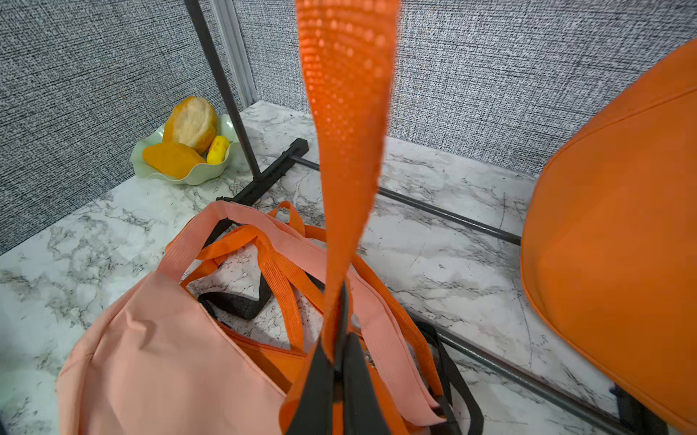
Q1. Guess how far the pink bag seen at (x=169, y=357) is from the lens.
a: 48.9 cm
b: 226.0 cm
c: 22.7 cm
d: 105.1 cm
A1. c: 22.7 cm

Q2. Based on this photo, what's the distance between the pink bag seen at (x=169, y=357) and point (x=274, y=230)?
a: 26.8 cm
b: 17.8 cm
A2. b: 17.8 cm

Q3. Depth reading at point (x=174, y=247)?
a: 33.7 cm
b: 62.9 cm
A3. a: 33.7 cm

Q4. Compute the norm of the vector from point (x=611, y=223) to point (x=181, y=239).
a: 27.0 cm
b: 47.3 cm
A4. b: 47.3 cm

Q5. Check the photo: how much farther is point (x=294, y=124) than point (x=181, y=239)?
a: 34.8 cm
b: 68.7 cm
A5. a: 34.8 cm

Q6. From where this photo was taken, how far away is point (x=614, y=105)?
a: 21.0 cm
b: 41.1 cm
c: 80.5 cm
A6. a: 21.0 cm

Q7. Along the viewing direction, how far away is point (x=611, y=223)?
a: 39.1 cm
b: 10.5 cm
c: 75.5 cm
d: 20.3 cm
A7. d: 20.3 cm

